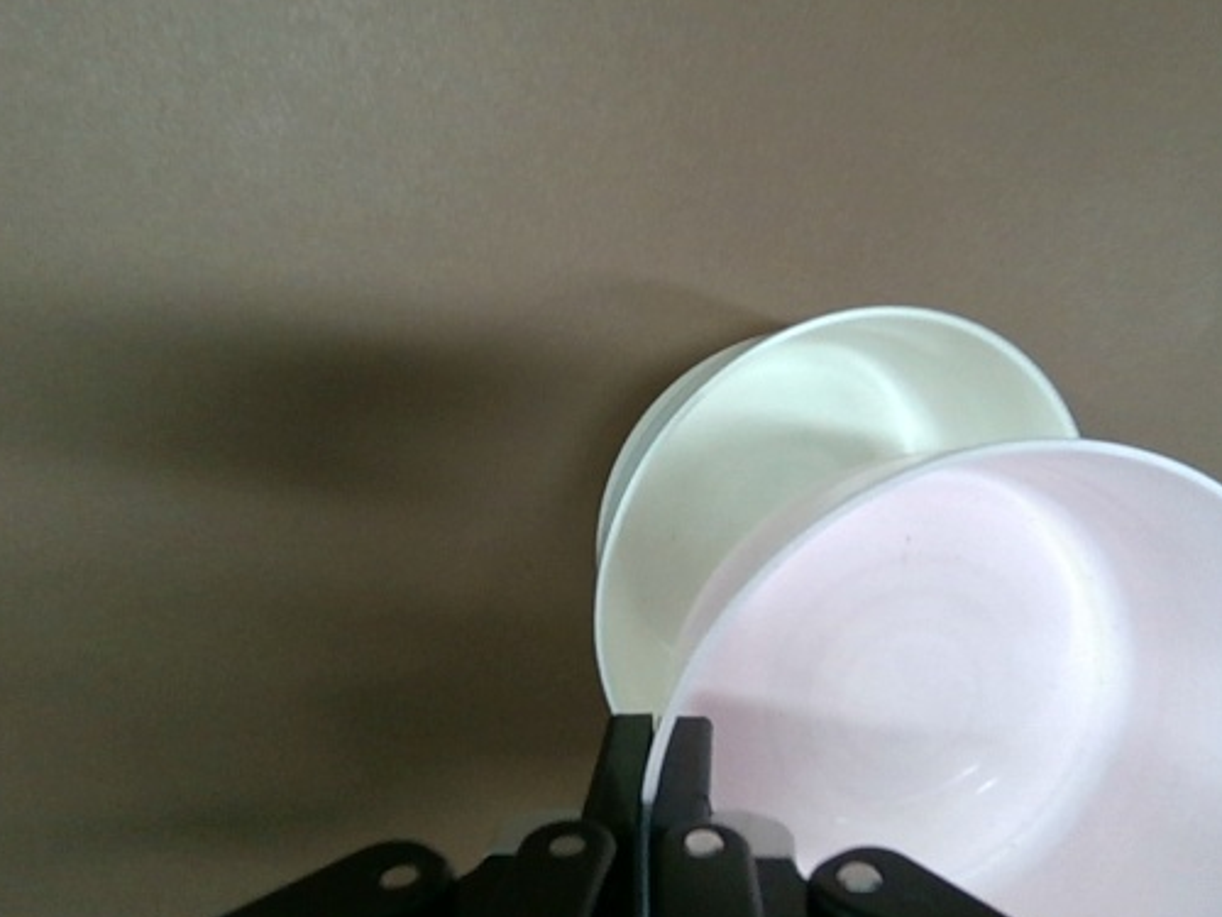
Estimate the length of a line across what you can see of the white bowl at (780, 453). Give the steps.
Real size ≈ 11.5 cm
Edge pixels: (600, 591), (990, 330)
Size in the image = √((990 − 600)² + (591 − 330)²) = 469 px
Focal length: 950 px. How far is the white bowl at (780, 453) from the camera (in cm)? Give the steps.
Depth = focal length × real size / size in the image = 950 × 11.5 / 469 = 23.3 cm
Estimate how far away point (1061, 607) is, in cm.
17.7
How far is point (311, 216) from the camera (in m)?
0.191
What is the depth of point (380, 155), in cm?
19.4
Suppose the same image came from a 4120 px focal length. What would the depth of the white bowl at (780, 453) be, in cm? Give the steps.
Depth = focal length × real size / size in the image = 4120 × 11.5 / 469 = 101.0 cm
